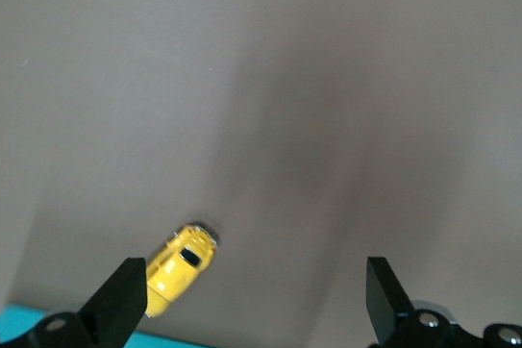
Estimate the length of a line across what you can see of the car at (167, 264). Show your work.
Actual size ≈ 5.0 cm
Edges: (155, 253), (189, 284)
Apparent size = √((189 - 155)² + (284 - 253)²) = 46 px
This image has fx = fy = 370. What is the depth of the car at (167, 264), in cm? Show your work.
Distance from the camera = focal length × actual size / apparent size = 370 × 5.0 / 46 = 40.2 cm
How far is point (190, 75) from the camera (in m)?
0.380
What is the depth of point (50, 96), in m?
0.360
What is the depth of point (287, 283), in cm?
43.1
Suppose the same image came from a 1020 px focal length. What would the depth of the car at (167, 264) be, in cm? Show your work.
Distance from the camera = focal length × actual size / apparent size = 1020 × 5.0 / 46 = 110.9 cm
